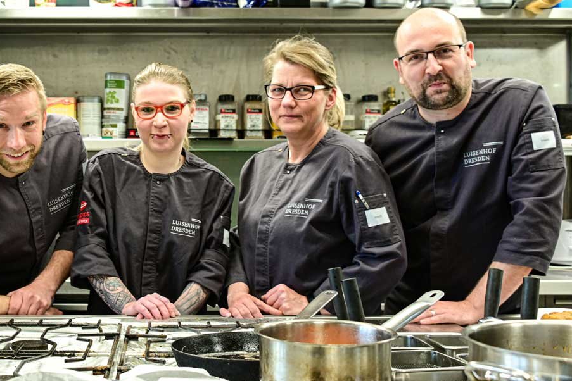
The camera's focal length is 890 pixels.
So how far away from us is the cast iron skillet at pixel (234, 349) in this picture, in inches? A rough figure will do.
64
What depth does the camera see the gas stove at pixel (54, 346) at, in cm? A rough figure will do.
169
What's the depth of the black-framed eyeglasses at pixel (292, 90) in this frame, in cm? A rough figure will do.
223
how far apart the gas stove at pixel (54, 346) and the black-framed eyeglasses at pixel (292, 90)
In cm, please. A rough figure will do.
93
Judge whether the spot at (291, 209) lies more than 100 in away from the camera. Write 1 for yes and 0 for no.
0
